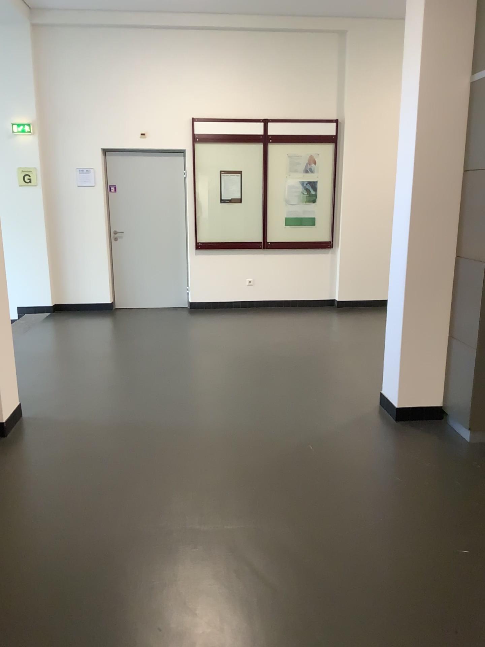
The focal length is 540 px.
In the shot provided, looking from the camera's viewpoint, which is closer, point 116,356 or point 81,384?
point 81,384

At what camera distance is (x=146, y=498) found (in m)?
2.63

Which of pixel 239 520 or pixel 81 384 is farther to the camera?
pixel 81 384

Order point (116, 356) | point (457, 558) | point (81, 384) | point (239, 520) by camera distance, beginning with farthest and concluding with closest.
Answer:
point (116, 356)
point (81, 384)
point (239, 520)
point (457, 558)

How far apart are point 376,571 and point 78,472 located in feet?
5.24

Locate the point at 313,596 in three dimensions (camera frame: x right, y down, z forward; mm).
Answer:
(257, 1013, 1985)

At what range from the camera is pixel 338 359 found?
4844mm

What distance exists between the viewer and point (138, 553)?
2.22 meters

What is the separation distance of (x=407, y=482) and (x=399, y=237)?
1.46 meters

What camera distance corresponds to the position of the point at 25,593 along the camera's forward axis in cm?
201

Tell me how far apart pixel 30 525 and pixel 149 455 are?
0.78 metres

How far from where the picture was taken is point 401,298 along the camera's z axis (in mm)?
3383

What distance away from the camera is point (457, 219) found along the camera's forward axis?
329 centimetres

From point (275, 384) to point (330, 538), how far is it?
6.40 feet

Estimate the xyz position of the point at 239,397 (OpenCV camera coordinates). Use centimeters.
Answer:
(-3, 55, 396)

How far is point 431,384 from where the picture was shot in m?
3.54

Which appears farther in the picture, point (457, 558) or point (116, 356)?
point (116, 356)

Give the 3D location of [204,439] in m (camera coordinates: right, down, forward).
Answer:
(-0.24, 0.72, 3.26)

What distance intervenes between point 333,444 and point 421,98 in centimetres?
209

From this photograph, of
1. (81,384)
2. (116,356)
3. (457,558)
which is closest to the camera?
(457,558)

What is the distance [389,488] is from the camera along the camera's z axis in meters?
2.74

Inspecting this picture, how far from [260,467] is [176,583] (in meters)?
0.97

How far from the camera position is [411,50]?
3086 millimetres
